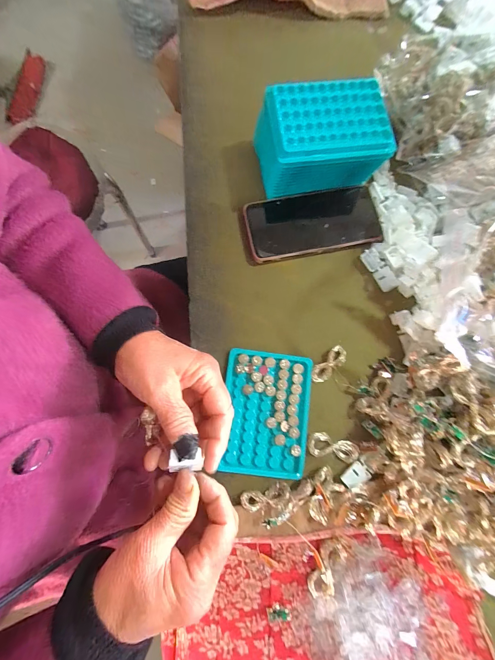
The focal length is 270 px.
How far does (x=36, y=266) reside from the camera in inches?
9.45

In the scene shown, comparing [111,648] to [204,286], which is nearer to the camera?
[111,648]

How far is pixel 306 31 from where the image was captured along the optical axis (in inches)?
17.03

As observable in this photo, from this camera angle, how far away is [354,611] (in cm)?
27.0

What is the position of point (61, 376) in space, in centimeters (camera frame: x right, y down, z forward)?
(-15.1, 3.8, 22.3)

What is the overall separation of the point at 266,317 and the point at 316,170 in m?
0.175

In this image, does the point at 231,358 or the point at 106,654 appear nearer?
the point at 106,654

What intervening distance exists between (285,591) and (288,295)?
308 millimetres

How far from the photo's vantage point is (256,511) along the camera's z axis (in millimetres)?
282

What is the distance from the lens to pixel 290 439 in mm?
299

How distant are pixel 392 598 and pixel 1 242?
496 mm

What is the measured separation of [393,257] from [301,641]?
1.342ft

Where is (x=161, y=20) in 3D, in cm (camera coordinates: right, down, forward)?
(-31.3, -112.7, 99.7)

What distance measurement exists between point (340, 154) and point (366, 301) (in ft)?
0.544

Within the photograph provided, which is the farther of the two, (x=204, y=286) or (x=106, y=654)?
(x=204, y=286)

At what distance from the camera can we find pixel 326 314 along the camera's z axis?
0.332 metres

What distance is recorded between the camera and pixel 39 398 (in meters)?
0.211

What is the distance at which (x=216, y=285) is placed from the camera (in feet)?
1.085

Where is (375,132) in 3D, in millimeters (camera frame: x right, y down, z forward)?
(136, -211, 292)

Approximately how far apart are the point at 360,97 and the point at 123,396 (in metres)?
0.418

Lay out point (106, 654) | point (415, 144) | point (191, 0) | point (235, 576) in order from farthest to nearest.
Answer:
point (191, 0), point (415, 144), point (235, 576), point (106, 654)

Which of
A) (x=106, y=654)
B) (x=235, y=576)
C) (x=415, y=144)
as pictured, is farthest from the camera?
(x=415, y=144)

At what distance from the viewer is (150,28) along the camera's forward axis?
1063mm
